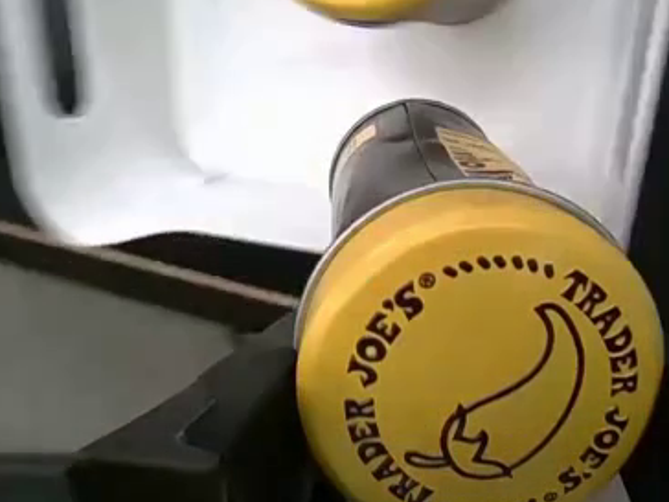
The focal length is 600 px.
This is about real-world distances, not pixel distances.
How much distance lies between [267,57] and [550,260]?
207mm

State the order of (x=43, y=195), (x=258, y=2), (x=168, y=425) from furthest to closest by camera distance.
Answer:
(x=258, y=2)
(x=43, y=195)
(x=168, y=425)

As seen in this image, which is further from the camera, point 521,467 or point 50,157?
point 50,157

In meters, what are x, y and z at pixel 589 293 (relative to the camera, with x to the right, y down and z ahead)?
(0.031, 0.005, 0.070)

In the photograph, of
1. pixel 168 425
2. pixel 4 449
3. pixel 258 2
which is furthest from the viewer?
pixel 4 449

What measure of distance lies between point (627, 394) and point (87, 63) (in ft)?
0.715

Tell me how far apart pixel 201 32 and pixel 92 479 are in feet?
0.809

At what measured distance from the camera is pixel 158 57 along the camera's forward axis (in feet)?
0.836

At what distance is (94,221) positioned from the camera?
0.735ft

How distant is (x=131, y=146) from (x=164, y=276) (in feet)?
0.302

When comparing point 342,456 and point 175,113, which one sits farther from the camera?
point 175,113

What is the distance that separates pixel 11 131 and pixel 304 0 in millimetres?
258

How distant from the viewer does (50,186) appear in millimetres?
218

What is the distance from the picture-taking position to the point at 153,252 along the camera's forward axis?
31.7 cm

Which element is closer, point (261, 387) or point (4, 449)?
point (261, 387)

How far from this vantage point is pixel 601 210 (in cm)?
22.0

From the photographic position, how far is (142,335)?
1.139 ft

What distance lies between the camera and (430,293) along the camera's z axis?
0.232 feet

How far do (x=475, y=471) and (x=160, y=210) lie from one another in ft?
0.621

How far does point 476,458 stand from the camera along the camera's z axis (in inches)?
3.02

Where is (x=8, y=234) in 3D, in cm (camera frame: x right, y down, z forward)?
(-18.2, -1.0, 35.6)

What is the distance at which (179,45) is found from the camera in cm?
26.2

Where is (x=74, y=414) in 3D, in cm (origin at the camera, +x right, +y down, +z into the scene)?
(-16.2, 10.3, 39.9)
